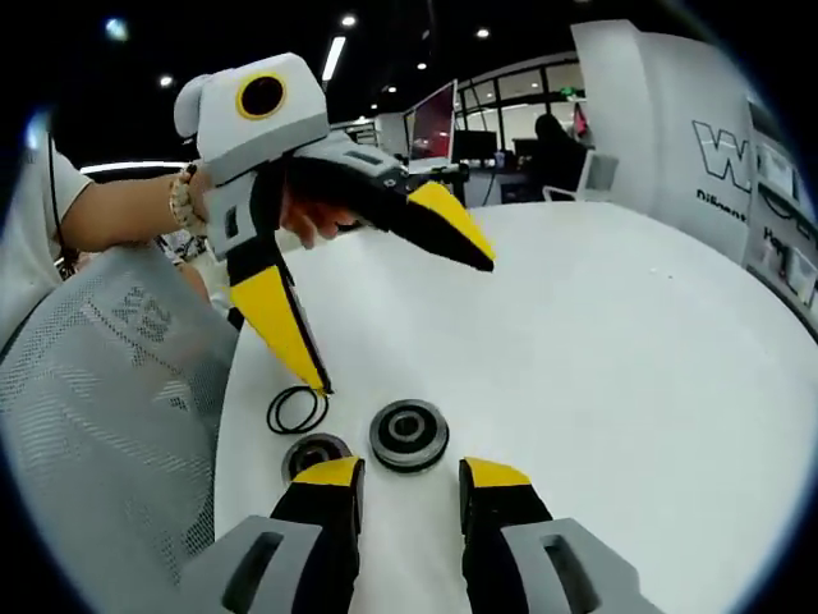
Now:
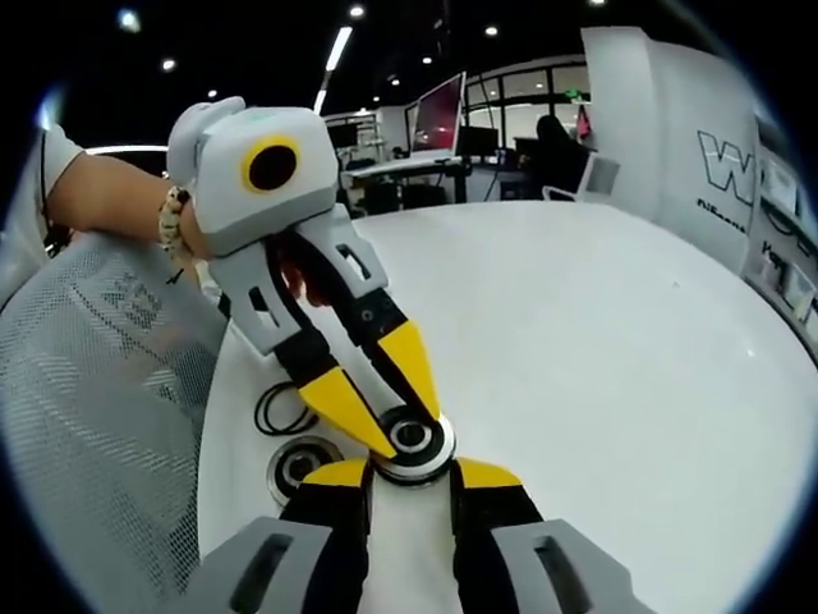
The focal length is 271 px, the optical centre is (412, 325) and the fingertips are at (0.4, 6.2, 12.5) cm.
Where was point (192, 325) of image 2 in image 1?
[203, 337]
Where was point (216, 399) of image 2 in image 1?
[231, 404]
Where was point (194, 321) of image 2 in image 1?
[206, 333]
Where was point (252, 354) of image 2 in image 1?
[265, 361]
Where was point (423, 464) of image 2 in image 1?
[417, 451]
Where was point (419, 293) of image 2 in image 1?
[422, 296]
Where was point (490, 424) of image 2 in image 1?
[486, 418]
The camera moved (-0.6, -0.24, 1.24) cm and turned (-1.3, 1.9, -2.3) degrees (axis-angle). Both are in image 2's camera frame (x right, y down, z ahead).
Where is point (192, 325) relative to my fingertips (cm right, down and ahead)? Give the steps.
Match in image 1: (203, 337)
Lens distortion: too large to triangulate
Depth ≈ 21.0 cm
Right of the camera ≈ -22.5 cm
Down from the camera ≈ 0.0 cm
Offset = (right, down, depth) - fingertips = (-22.5, 0.0, 21.0) - (0.4, 6.2, 12.5) = (-22.9, -6.2, 8.5) cm
If I closed now, would that point be between the fingertips? no
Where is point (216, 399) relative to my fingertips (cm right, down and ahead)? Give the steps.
Match in image 1: (231, 404)
Lens distortion: too large to triangulate
Depth ≈ 16.3 cm
Right of the camera ≈ -15.1 cm
Down from the camera ≈ 5.7 cm
Offset = (right, down, depth) - fingertips = (-15.1, 5.7, 16.3) - (0.4, 6.2, 12.5) = (-15.5, -0.5, 3.8) cm
If I closed now, would that point be between the fingertips? no
